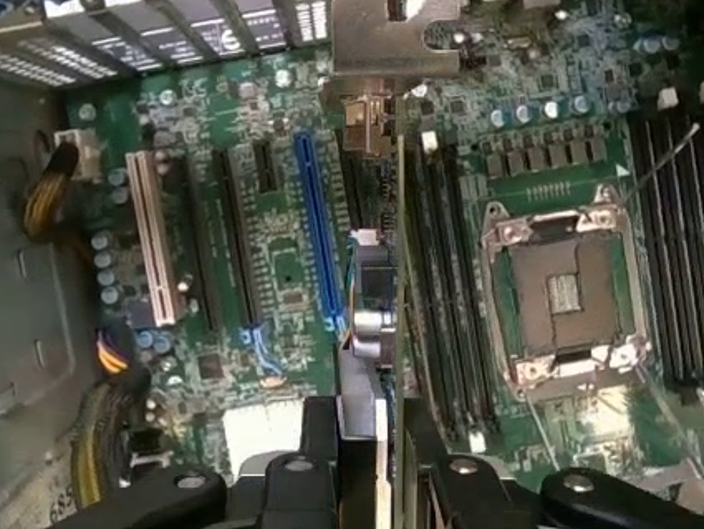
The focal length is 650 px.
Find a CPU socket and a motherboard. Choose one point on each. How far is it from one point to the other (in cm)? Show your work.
CPU socket: pixel (562, 291), depth ≈ 32.4 cm
Motherboard: pixel (562, 354), depth ≈ 32.4 cm
Difference across the image ≈ 3.1 cm
Depth difference = 32.4 - 32.4 = 0.0 cm
Distance = √(difference across the image² + depth difference²) = √(3.1² + 0.0²) = 3.1 cm
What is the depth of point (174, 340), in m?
0.33
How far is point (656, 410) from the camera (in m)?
0.33
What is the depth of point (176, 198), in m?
0.33
